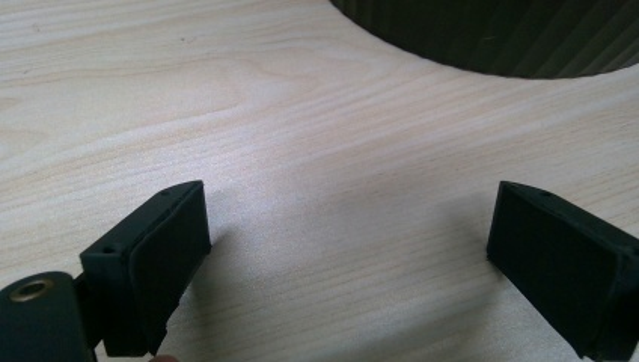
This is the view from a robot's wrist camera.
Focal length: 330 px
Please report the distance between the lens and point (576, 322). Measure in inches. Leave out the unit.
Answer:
2.6
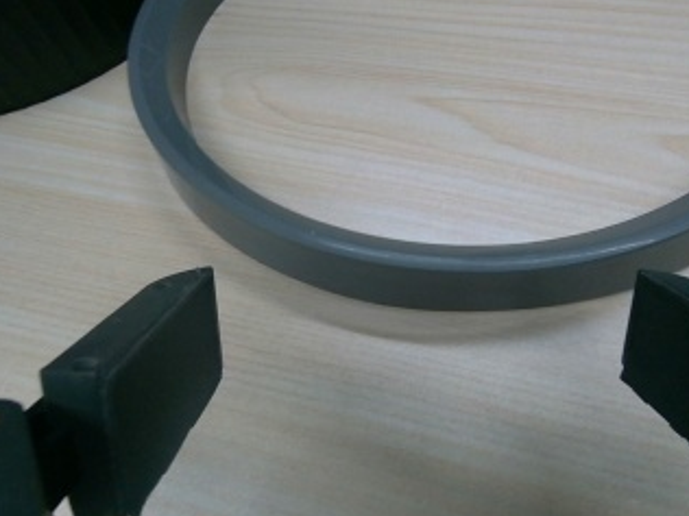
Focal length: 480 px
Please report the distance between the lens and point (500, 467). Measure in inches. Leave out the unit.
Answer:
4.5
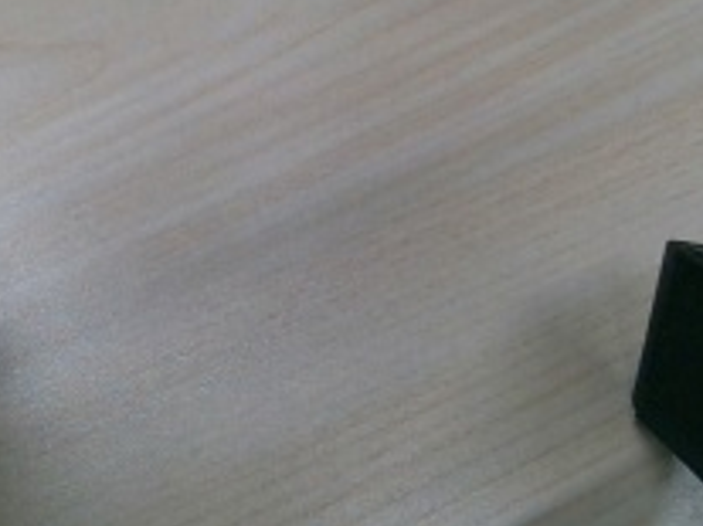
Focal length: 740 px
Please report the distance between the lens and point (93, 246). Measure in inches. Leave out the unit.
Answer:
4.0
